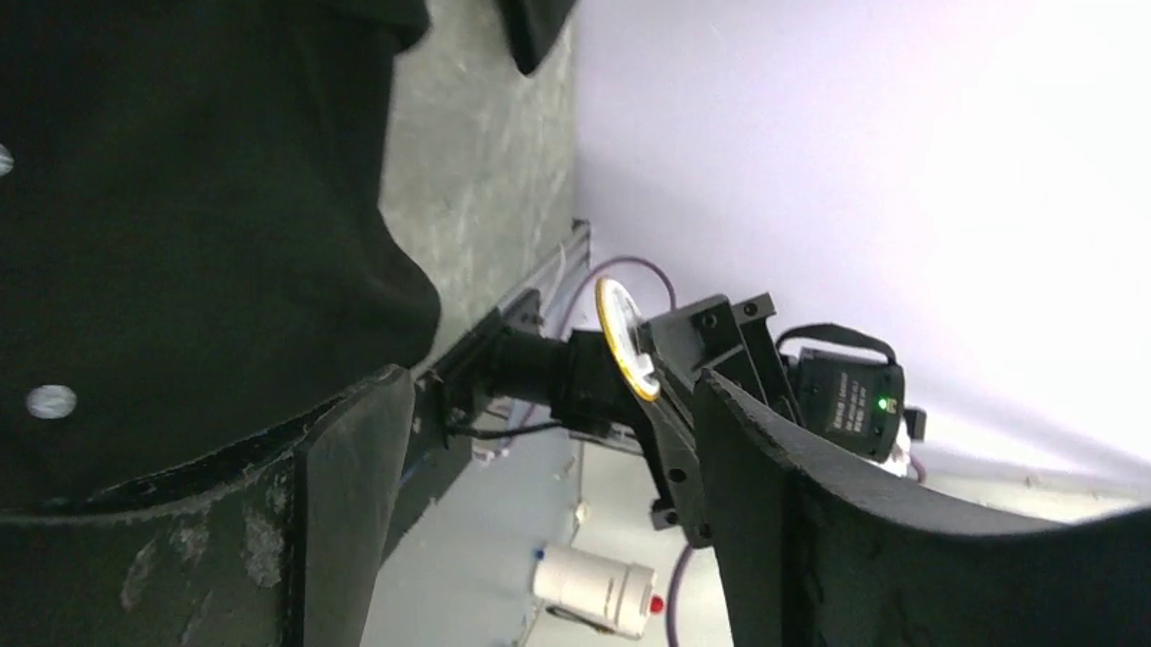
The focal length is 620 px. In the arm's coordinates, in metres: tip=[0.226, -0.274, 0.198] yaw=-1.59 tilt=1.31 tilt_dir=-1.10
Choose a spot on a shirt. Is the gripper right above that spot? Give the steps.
Shirt: pixel (184, 173)
Spot straight below the gripper: (36, 291)
Offset right in the image: about 0.054 m
Offset up in the image: about 0.028 m
Image right, in the arm's axes = (cos(yaw), sin(yaw)) = (cos(-1.59), sin(-1.59)) = (-0.019, -1.000)
Image up, in the arm's axes = (-sin(yaw), cos(yaw)) = (1.000, -0.019)
Move = offset right * image right + offset up * image up = 0.054 * (-0.019, -1.000) + 0.028 * (1.000, -0.019) = (0.027, -0.055) m
Goal = tip + move = (0.226, -0.274) + (0.027, -0.055) = (0.253, -0.329) m
Length of the move = sqrt(0.027^2 + (-0.055)^2) = 0.061 m
Lined up (within 0.02 m)? 0.061 >= 0.02, so no
